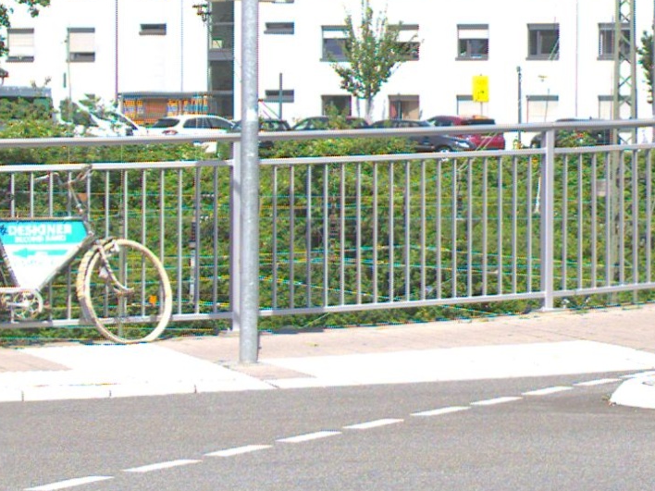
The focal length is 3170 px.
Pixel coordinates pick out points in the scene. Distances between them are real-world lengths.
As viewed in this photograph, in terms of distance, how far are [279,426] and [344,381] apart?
291 cm

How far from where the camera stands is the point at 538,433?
15.2m

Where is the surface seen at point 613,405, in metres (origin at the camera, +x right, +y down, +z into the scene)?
(1.50, 0.83, 16.55)

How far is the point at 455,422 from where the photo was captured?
51.6ft

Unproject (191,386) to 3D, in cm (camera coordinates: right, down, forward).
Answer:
(-77, 80, 1802)

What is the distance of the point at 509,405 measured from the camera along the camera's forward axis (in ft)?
54.5

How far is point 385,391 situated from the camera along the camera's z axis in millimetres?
17923

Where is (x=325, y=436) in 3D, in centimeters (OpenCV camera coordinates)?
(-1, 90, 1504)

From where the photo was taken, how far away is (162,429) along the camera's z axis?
1562cm

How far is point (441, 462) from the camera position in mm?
13806

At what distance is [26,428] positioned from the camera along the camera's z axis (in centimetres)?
1574

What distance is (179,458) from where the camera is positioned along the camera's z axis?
14148mm

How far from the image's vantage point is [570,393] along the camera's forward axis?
684 inches
